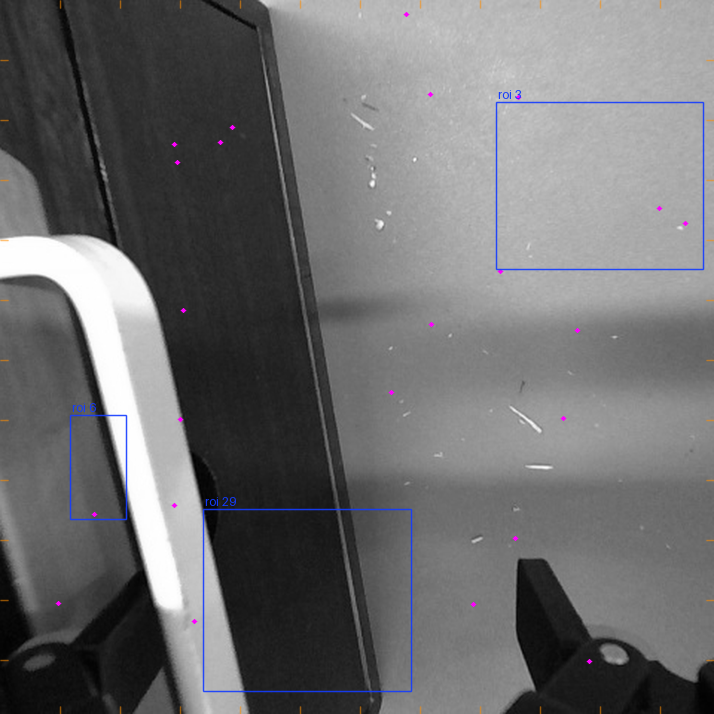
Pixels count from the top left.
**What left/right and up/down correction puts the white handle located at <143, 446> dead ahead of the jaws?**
Just 35 millimeters left and 51 millimeters up.

